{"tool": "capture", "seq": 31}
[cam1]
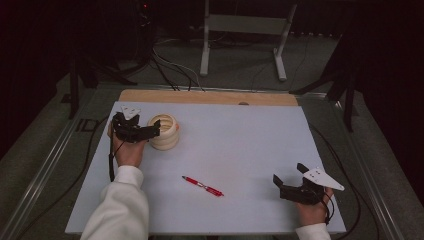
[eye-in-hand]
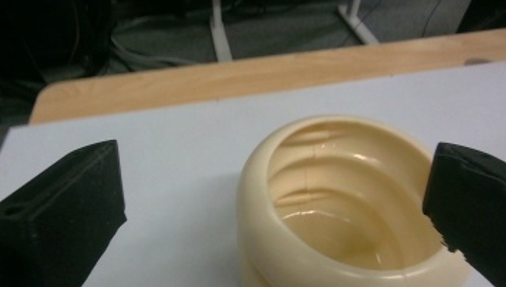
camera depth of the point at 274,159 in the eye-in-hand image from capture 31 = 16 centimetres
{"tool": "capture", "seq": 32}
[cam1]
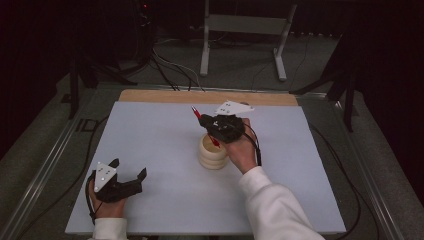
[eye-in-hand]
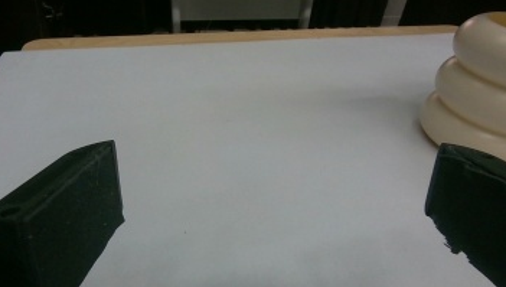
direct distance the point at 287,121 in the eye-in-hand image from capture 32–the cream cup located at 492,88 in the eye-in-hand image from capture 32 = 15 centimetres
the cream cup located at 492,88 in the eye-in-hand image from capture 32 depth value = 22 centimetres
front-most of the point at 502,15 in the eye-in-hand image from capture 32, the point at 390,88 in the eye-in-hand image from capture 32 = the point at 502,15 in the eye-in-hand image from capture 32
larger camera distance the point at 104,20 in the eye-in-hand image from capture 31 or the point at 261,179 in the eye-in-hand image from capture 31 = the point at 104,20 in the eye-in-hand image from capture 31
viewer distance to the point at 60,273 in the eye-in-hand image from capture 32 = 6 centimetres
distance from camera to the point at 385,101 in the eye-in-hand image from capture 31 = 33 centimetres
